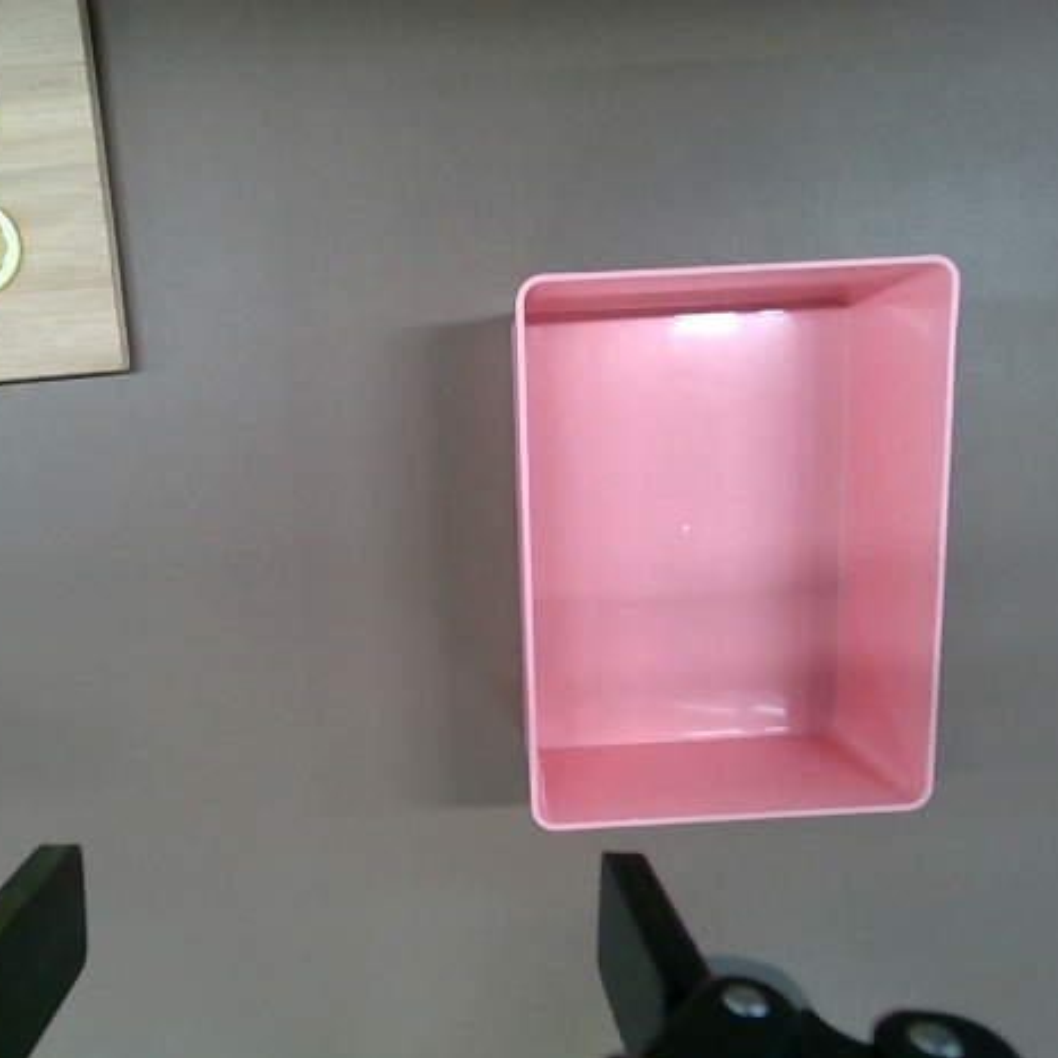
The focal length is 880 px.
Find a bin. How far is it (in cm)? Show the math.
Pixel: (913, 523)
Edge pixels: (522, 551), (946, 537)
Apparent span = √((946 − 522)² + (551 − 537)²) = 424 px
True span ≈ 25.1 cm
Depth = focal length × true span / apparent span = 880 × 25.1 / 424 = 52.1 cm
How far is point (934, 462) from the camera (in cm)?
49.9
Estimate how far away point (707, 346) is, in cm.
57.2
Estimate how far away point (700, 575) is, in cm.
59.7
